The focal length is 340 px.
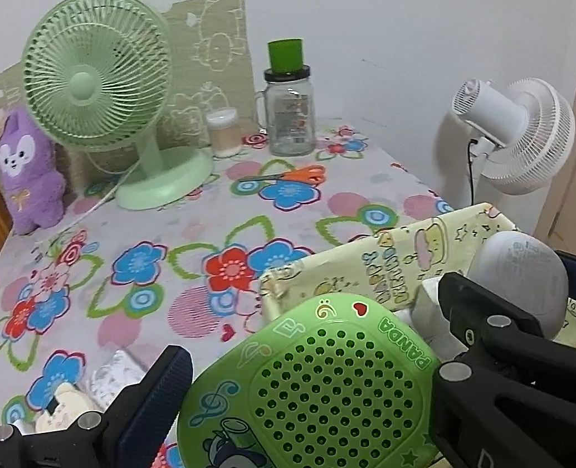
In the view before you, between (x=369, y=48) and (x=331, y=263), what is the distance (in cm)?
57.7

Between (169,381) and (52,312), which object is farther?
(52,312)

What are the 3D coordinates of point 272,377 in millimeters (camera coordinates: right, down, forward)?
(-6, 47, 106)

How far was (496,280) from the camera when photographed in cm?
11.2

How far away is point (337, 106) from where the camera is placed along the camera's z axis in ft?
2.23

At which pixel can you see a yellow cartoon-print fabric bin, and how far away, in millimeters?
(366, 262), 232 millimeters

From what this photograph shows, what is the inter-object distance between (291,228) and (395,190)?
0.512 feet

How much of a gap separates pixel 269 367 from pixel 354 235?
11.46 inches

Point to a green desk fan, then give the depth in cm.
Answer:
(104,89), 33.6 cm

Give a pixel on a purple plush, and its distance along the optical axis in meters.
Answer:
(29, 173), 0.450 meters

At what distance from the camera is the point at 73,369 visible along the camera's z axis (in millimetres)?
280

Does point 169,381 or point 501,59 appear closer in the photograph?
point 169,381

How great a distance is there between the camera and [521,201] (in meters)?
1.08

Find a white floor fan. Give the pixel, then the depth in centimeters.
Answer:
[516, 128], 59.0 centimeters

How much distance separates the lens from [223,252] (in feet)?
1.28

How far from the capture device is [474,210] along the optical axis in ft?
0.81

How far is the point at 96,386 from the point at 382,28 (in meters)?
0.75

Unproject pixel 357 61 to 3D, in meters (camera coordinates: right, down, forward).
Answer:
(0.135, -0.356, 0.629)

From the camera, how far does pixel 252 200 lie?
1.530ft

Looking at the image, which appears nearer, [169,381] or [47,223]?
[169,381]

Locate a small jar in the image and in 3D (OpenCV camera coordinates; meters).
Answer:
(225, 132), at (-0.108, -0.172, 0.562)

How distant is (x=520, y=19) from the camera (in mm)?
619

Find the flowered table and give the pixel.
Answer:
[137, 223]
